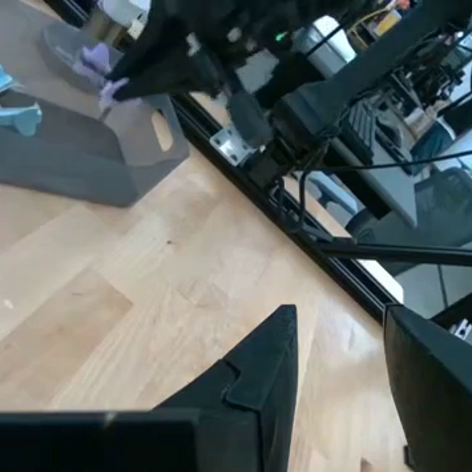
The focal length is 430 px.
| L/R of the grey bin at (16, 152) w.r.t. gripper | Left |
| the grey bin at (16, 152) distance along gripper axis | 0.216m |
